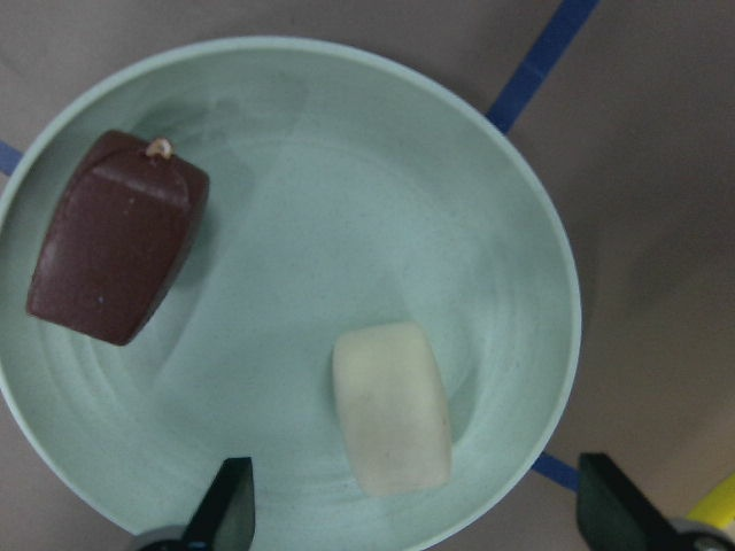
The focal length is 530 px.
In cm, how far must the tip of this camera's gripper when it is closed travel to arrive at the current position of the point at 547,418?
5.9

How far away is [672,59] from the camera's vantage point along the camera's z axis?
0.565 ft

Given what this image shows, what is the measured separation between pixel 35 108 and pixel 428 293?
14.8 centimetres

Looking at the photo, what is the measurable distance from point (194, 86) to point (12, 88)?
66 mm

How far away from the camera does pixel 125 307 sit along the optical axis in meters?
0.154

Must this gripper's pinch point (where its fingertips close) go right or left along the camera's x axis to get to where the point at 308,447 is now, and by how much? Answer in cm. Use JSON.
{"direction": "left", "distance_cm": 3.8}

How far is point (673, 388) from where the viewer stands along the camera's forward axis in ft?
0.704

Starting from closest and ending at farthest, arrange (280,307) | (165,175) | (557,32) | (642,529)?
(642,529) → (165,175) → (557,32) → (280,307)

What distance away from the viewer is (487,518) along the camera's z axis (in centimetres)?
23.7

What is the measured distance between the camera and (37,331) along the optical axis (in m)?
0.186

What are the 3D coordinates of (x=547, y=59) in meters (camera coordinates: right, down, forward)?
(0.057, -0.070, 0.172)

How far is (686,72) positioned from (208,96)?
0.506ft

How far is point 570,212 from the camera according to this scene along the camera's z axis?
7.45 inches

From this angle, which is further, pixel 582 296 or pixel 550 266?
pixel 582 296

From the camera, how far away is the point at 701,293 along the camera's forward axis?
201 millimetres

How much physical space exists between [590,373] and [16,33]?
235 mm

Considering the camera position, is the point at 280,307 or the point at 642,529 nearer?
the point at 642,529

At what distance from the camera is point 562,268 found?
17.1 cm

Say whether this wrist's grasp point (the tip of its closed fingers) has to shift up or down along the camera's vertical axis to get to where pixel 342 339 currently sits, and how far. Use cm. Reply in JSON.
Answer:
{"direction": "up", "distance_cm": 3.5}

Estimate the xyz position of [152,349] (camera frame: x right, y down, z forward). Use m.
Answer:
(-0.084, 0.029, 0.203)

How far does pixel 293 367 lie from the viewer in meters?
0.207

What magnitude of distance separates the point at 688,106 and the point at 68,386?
0.792 feet

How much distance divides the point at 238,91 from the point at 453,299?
10.2 centimetres

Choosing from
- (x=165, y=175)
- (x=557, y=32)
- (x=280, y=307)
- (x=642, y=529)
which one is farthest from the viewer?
(x=280, y=307)

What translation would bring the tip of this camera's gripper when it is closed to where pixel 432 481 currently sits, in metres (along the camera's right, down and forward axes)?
(0.009, 0.012, 0.021)

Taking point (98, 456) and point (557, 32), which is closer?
point (557, 32)

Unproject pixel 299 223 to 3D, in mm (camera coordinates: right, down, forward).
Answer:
(-26, -18, 187)
